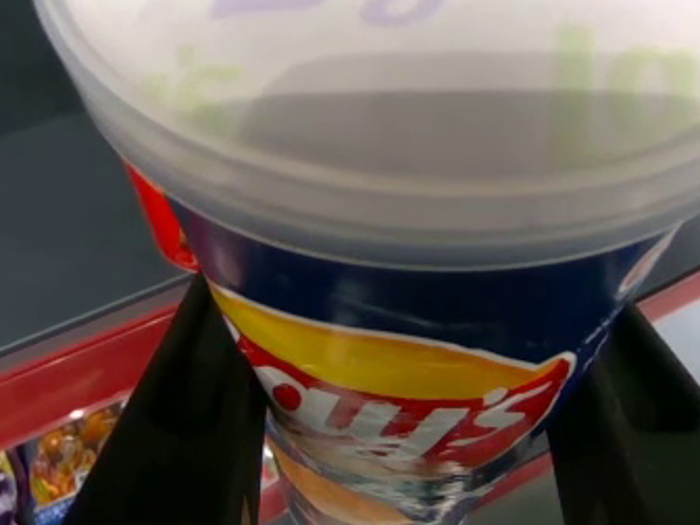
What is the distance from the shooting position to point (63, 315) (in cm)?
31.9

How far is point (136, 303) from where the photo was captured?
1.050ft

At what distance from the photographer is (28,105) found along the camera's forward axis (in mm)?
400

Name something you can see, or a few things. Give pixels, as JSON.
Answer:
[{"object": "spare can", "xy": [440, 73]}]

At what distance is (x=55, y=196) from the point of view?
0.360 meters

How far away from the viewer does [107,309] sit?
0.320m

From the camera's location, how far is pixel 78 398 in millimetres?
324

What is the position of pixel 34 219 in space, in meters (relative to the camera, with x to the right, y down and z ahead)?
(-0.166, -0.022, 0.352)

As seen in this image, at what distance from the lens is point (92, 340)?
0.314 m

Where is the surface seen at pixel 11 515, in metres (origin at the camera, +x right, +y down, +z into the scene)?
(-0.332, 0.248, 0.663)

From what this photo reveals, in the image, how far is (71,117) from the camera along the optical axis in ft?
1.287
